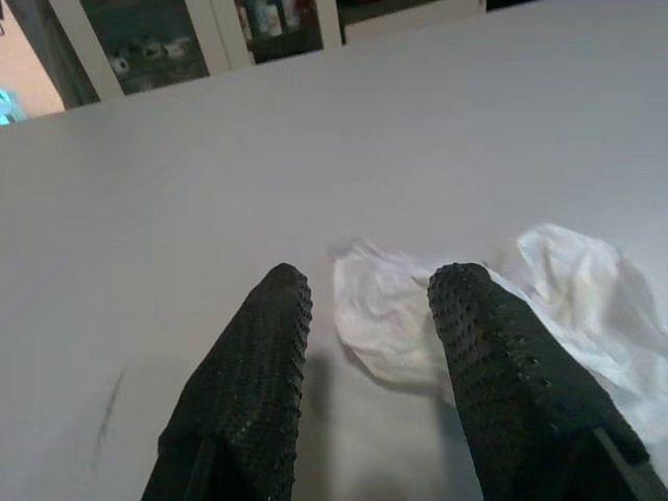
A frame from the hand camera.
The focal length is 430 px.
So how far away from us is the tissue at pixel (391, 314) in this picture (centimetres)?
about 13.1 cm
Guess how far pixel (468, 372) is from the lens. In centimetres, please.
about 7.9 cm
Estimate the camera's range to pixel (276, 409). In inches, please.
about 2.5 in
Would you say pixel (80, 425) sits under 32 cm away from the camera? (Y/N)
Y
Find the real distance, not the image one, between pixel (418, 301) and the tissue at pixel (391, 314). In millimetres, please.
about 9 mm
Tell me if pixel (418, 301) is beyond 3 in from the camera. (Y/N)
Y
